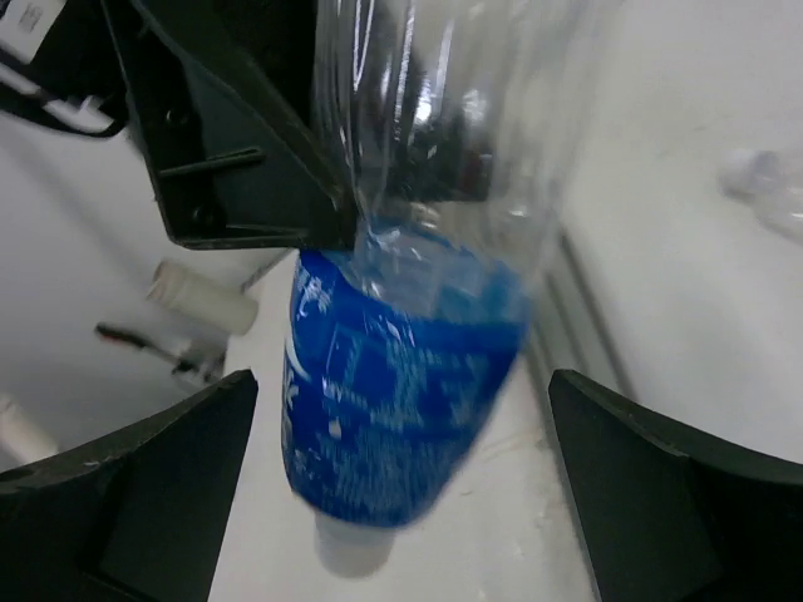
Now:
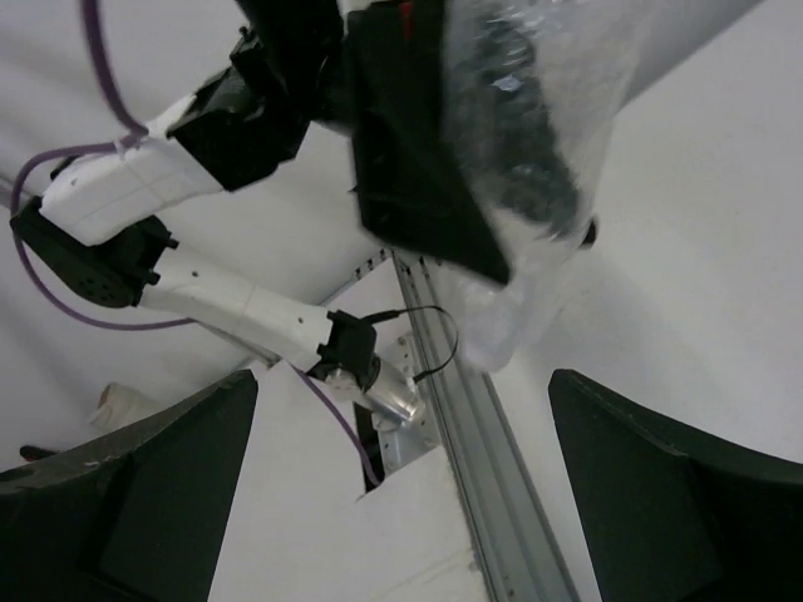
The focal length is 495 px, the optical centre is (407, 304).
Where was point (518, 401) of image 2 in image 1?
[605, 263]
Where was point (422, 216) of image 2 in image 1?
moved
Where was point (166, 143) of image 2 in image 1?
moved
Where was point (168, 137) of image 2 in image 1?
moved
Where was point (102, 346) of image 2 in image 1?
[150, 220]
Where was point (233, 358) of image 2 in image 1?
hidden
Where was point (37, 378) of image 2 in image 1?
[93, 252]
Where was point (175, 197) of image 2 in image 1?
moved
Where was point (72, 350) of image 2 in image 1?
[122, 223]
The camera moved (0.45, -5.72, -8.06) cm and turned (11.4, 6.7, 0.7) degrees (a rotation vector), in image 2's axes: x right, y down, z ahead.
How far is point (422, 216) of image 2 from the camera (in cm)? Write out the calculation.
Same point in image 1: it moved, so can't triangulate
Depth by eye ≈ 22.8 cm
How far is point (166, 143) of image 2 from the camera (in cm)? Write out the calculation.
Same point in image 1: it moved, so can't triangulate
Depth by eye ≈ 32.8 cm
